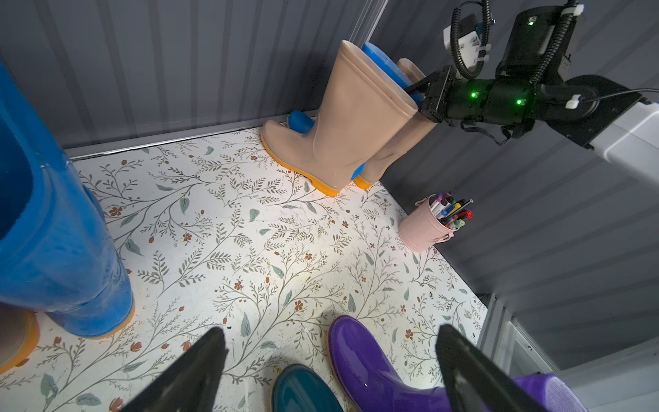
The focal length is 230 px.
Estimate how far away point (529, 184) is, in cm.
50.3
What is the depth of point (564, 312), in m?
0.544
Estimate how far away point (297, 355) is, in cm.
35.8
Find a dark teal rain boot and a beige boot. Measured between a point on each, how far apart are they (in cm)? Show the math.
Dark teal rain boot: pixel (300, 392), depth ≈ 30.1 cm
Beige boot: pixel (367, 107), depth ≈ 40.6 cm
Offset across the image ≈ 40.2 cm
Depth offset = 40.6 − 30.1 = 10.5 cm
Total distance = √(offset across the image² + depth offset²) = √(40.2² + 10.5²) = 41.5 cm
